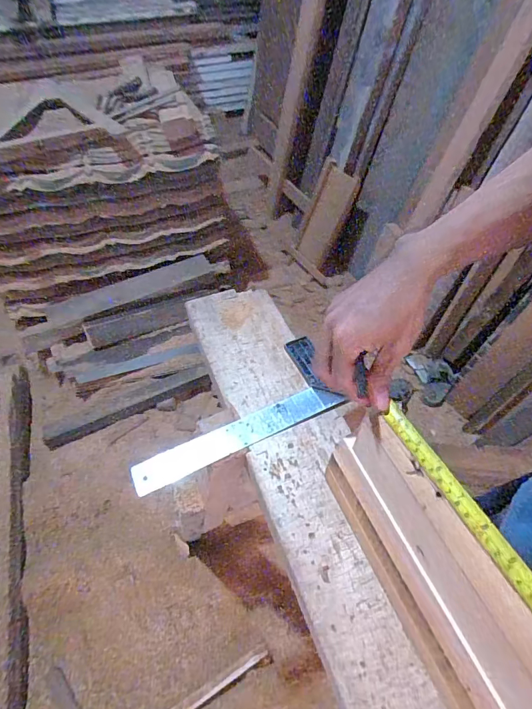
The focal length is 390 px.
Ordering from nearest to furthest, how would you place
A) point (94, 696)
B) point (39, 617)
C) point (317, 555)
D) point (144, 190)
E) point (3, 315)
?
point (317, 555), point (94, 696), point (39, 617), point (144, 190), point (3, 315)

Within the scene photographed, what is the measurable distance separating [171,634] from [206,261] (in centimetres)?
125.8

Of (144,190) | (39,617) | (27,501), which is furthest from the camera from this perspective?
(144,190)

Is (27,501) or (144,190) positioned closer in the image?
(27,501)

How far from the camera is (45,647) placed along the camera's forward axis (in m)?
0.98

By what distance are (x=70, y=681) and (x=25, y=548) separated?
0.36 metres

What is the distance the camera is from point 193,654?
930mm

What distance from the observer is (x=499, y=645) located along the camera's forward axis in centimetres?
26.6

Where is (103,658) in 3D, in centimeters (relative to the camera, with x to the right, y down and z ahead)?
(-40.1, 75.3, 96.2)

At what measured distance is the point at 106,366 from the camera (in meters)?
1.40

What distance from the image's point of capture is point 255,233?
1.74m

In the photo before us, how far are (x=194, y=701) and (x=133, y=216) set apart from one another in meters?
1.42

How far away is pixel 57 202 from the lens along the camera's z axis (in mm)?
1292

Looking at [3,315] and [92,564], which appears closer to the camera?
[92,564]

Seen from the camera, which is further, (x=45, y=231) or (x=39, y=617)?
(x=45, y=231)

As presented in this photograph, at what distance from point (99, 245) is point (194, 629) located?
4.181 feet

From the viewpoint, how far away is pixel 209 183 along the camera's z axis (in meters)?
1.36

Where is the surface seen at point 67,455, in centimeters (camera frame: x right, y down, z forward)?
(-66.3, 34.0, 130.4)

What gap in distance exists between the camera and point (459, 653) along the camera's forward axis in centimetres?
30.7

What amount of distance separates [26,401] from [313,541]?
51.45 inches

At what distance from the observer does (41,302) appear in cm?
148.4

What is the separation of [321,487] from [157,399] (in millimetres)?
1031

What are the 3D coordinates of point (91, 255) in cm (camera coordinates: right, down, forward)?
(-65.3, -37.1, 145.3)
